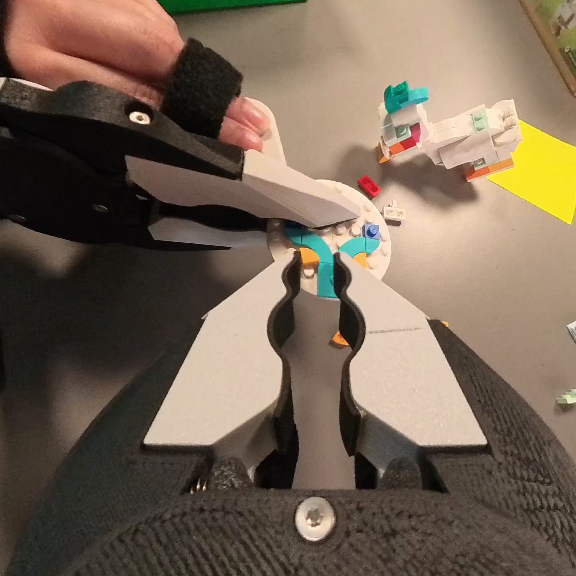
Checking: how far is the spot at pixel x=98, y=328 from the spot at pixel x=403, y=442?
A) 0.177 meters
B) 0.038 meters
C) 0.064 meters
D) 0.106 meters
Answer:
A
How far from the camera would you say the spot at pixel x=98, y=328 is?
A) 0.018 meters
B) 0.040 meters
C) 0.087 meters
D) 0.191 meters
Answer:
D
Can you tell if the spot at pixel x=403, y=442 is closer to the camera than the spot at pixel x=521, y=278?
A) No
B) Yes
Answer:
B
Kindly provide the distance between the spot at pixel x=504, y=213 and the spot at pixel x=496, y=26.
A) 0.044 meters
B) 0.211 meters
C) 0.096 meters
D) 0.463 meters
Answer:
B
between the spot at pixel x=52, y=131 and the spot at pixel x=504, y=213 which is further from camera
A) the spot at pixel x=504, y=213
B) the spot at pixel x=52, y=131
Answer:
A
What's the straight distance from the spot at pixel x=52, y=131 over to the spot at pixel x=441, y=228?
A) 0.325 meters
B) 0.220 meters
C) 0.101 meters
D) 0.149 meters
Answer:
B
Identify whichever of the spot at pixel x=496, y=26 and the spot at pixel x=441, y=228 lies farther from the camera.
A) the spot at pixel x=441, y=228
B) the spot at pixel x=496, y=26
Answer:
B
